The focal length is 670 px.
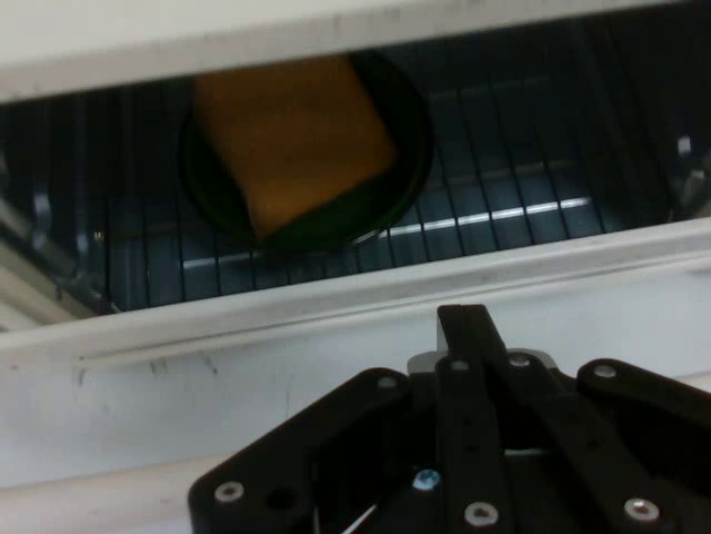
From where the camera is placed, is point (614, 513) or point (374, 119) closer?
point (614, 513)

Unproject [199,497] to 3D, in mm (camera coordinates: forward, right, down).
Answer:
(108, -25, 37)

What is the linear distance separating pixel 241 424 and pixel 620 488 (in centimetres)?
34.7

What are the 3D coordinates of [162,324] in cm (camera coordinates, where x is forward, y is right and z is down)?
(37.8, -10.8, 3.3)

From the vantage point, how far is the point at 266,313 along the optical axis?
38.5 cm

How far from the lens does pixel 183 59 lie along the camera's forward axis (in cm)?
18.9

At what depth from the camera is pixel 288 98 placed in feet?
1.322

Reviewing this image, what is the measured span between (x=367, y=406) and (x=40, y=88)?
13.4 cm

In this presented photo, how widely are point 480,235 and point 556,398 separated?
0.317m

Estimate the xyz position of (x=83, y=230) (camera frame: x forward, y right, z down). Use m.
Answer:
(0.409, -0.165, -0.021)

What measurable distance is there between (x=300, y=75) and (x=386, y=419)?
12.08 inches

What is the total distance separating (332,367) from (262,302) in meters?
0.082

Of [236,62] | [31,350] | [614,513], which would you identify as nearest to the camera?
[614,513]

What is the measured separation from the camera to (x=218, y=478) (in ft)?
0.368

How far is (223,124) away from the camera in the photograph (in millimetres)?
402

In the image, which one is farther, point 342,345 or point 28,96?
point 342,345

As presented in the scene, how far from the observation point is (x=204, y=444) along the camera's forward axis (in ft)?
1.363

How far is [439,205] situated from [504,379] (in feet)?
1.020

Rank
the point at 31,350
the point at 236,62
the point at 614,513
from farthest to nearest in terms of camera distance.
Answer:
the point at 31,350 > the point at 236,62 > the point at 614,513

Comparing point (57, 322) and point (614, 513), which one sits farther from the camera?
point (57, 322)

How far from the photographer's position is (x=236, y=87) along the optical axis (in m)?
0.399

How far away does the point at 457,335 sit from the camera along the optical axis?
0.534ft

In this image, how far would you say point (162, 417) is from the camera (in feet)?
1.390
